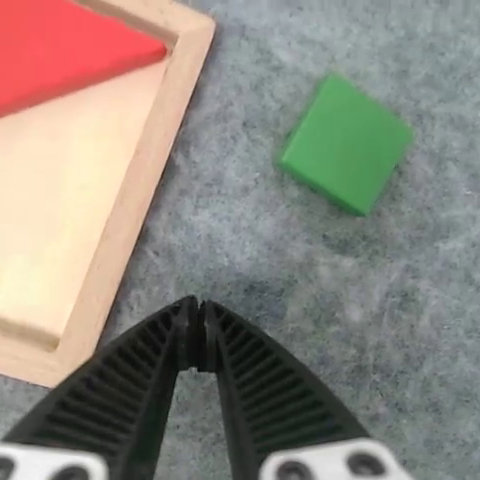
(1) Is the green square's width bigger than 0.6 inches?
a. No b. Yes
Solution: b
(2) Estimate depth: the green square.
a. 3 inches b. 6 inches
Solution: b
